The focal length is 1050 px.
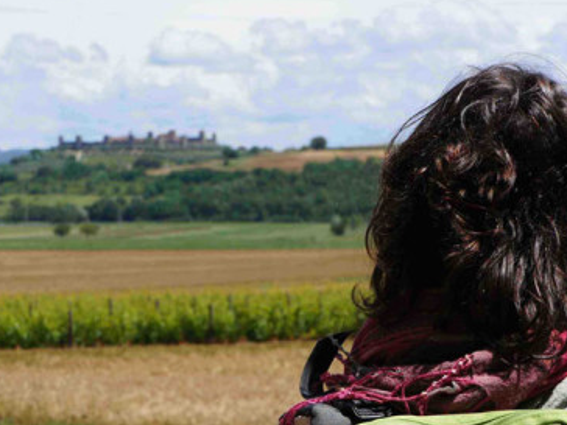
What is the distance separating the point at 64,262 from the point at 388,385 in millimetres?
75664

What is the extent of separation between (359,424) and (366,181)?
128 centimetres

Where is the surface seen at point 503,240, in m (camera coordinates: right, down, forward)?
(0.34, 0.04, 1.63)

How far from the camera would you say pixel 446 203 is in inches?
66.6

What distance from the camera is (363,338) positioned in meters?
1.81

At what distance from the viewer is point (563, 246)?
166cm

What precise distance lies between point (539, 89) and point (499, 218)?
249 mm

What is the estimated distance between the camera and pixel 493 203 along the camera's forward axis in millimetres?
1660

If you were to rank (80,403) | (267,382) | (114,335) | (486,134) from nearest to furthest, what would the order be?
(486,134), (80,403), (267,382), (114,335)

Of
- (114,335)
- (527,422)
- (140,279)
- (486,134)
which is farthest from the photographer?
(140,279)

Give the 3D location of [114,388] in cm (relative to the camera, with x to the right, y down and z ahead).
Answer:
(-356, 370, 2203)

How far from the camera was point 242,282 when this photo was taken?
190 ft

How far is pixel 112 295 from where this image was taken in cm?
3659

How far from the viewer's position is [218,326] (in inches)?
1353

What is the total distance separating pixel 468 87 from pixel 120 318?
33210 millimetres

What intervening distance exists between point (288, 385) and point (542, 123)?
20.8 metres

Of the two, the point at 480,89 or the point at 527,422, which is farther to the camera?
the point at 480,89

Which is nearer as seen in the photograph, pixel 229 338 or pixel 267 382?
pixel 267 382

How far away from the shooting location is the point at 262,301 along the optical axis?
35.1m

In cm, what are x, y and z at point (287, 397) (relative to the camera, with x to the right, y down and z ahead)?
(7, 349, 1976)

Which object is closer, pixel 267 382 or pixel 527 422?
pixel 527 422

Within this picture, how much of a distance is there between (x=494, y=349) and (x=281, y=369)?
2487 centimetres

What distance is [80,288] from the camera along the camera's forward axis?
5589 cm
